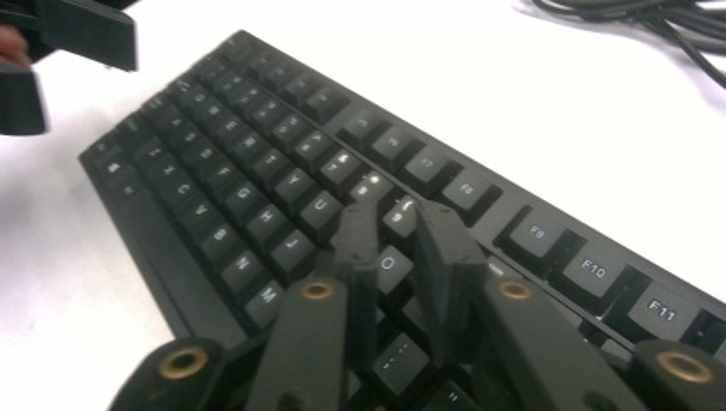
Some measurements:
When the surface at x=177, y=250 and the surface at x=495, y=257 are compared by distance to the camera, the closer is the surface at x=495, y=257.
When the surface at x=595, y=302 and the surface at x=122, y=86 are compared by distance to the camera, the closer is the surface at x=595, y=302.
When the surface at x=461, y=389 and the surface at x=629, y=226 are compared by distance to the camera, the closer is the surface at x=461, y=389.
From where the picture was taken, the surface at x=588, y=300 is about 108 mm away.
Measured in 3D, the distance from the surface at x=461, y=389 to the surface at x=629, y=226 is 90 mm.
